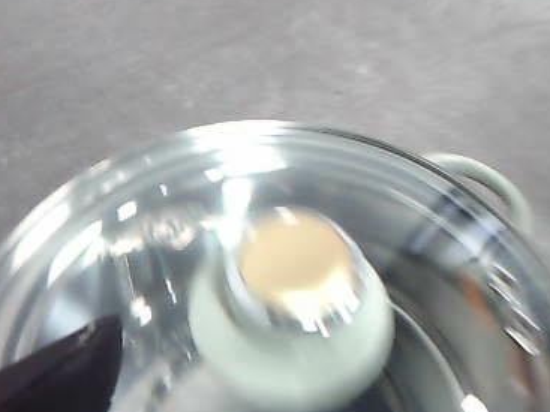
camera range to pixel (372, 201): 35 centimetres.
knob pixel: (294, 312)
